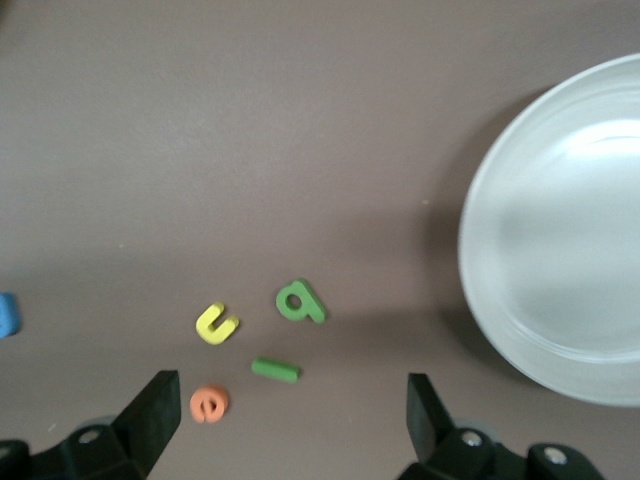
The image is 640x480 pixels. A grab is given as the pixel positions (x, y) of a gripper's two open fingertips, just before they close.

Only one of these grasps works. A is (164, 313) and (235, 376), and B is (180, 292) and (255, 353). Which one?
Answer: B

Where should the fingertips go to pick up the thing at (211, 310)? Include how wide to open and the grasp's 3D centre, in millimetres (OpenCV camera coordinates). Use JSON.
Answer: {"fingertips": [[194, 300], [241, 344]], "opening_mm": 45, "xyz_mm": [-73, 57, 270]}

